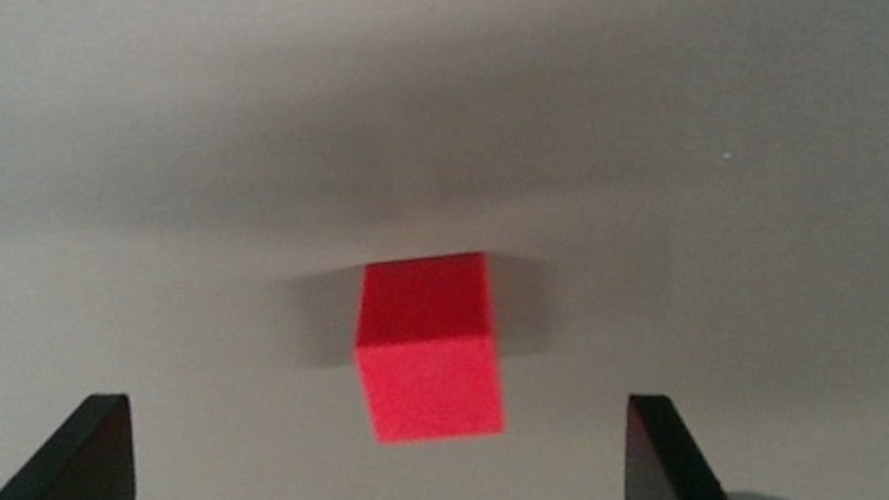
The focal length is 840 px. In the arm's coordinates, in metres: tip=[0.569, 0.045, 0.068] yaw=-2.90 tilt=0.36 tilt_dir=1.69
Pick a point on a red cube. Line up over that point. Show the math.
Red cube: pixel (431, 349)
Spot straight below the gripper: (405, 252)
Offset right in the image: about 0.008 m
Offset up in the image: about -0.008 m
Image right, in the arm's axes = (cos(yaw), sin(yaw)) = (cos(-2.90), sin(-2.90)) = (-0.971, -0.239)
Image up, in the arm's axes = (-sin(yaw), cos(yaw)) = (0.239, -0.971)
Move = offset right * image right + offset up * image up = 0.008 * (-0.971, -0.239) + (-0.008) * (0.239, -0.971) = (-0.010, 0.006) m
Target = tip + move = (0.569, 0.045) + (-0.010, 0.006) = (0.559, 0.051) m
Distance to move = sqrt((-0.010)^2 + 0.006^2) = 0.012 m
Lined up before the move (within 0.02 m)? 0.012 < 0.02, so yes
